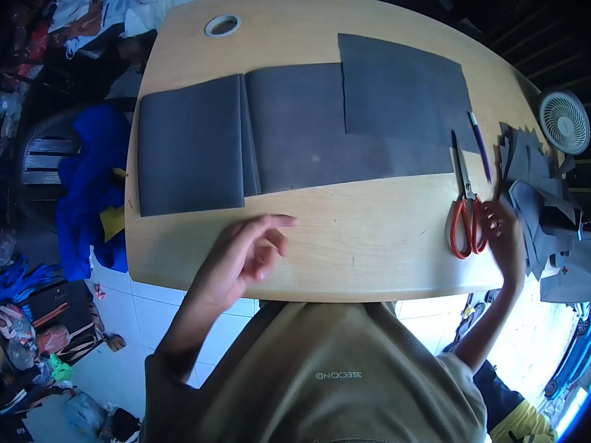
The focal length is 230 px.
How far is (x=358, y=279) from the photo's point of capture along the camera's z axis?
31.7 centimetres

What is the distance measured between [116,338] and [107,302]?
265 millimetres

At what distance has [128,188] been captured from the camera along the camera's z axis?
30.3 centimetres

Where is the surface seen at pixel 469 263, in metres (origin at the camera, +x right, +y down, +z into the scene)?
(0.311, 0.072, 0.311)

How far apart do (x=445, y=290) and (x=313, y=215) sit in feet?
0.89

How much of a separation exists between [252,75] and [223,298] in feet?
1.03

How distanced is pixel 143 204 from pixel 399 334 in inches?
16.71

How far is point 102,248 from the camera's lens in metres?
0.56

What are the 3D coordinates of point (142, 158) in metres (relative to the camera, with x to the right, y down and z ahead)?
(-0.231, -0.098, 0.278)

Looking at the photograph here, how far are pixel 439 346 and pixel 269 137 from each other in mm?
1646

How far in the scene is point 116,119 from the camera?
1.887 ft

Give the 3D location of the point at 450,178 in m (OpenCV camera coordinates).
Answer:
(0.259, -0.073, 0.308)

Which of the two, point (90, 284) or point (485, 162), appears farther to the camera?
point (90, 284)

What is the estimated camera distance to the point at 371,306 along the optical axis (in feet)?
1.12

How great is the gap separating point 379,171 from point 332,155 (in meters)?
0.07

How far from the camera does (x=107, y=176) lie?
1.935ft

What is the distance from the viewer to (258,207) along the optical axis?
30.5 centimetres

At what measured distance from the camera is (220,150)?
288 mm

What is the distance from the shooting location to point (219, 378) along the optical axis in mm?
194

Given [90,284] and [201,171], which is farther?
[90,284]
